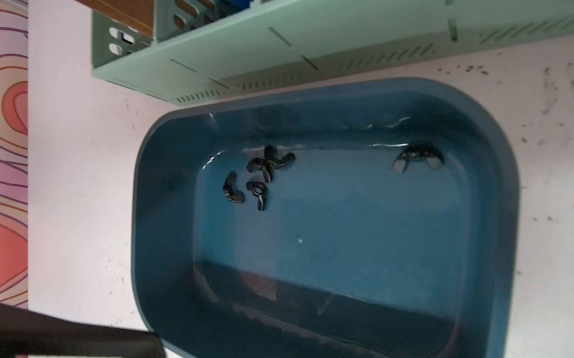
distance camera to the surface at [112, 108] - 390 mm
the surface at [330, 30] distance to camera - 178 mm
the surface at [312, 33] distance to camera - 183 mm
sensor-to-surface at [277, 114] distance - 202 mm
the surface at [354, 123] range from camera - 203 mm
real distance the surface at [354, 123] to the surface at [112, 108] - 328 mm
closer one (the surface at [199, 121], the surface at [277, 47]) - The surface at [277, 47]
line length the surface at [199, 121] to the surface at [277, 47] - 77 mm
